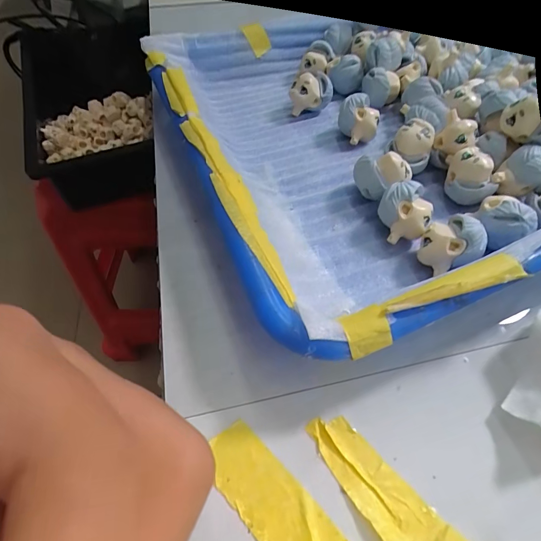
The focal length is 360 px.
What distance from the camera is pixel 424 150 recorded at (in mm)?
188

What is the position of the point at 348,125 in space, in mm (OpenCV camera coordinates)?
(48, -89, 216)

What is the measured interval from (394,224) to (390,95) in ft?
0.376

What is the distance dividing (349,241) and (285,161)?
0.067 meters

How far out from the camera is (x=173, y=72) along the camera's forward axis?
225 millimetres

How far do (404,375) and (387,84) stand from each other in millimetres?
180

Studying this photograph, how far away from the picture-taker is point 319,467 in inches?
4.80

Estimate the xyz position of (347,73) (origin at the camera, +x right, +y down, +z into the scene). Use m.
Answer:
(0.052, -0.134, 0.239)

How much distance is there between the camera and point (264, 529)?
0.113 meters

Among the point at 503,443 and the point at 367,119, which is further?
the point at 367,119

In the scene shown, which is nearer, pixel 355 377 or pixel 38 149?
pixel 355 377

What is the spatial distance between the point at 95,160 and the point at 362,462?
0.514m

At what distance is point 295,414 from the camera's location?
5.19 inches

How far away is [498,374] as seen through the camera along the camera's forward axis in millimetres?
139

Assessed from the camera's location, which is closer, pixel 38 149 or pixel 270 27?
pixel 270 27

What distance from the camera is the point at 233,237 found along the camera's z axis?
0.486 feet

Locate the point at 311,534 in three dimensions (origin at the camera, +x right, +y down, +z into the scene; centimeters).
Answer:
(1.3, 8.0, 11.1)

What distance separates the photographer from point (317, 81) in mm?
228

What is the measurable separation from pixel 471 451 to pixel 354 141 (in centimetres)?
16.6

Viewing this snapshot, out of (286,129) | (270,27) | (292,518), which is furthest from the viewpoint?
(270,27)

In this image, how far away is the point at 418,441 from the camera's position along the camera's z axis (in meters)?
0.127

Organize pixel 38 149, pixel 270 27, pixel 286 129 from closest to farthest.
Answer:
pixel 286 129 < pixel 270 27 < pixel 38 149
